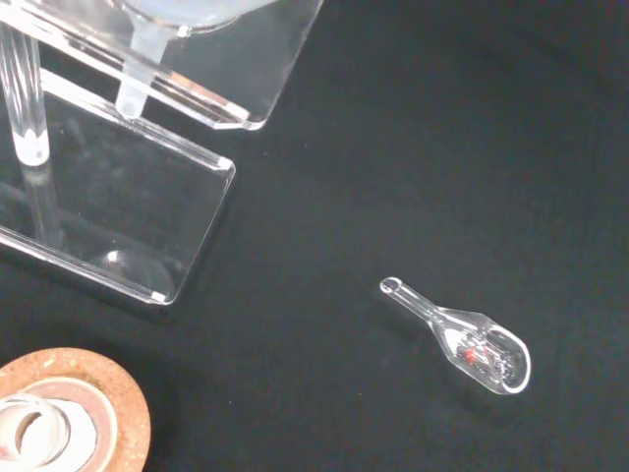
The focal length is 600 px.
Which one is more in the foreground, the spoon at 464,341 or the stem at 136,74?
The closer one is the stem.
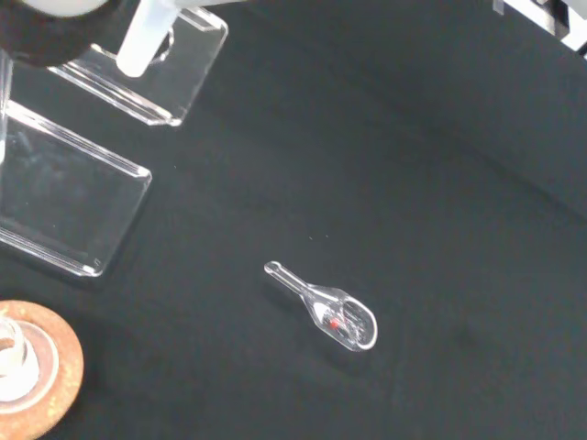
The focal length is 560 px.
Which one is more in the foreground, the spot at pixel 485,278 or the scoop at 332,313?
The closer one is the scoop at 332,313.
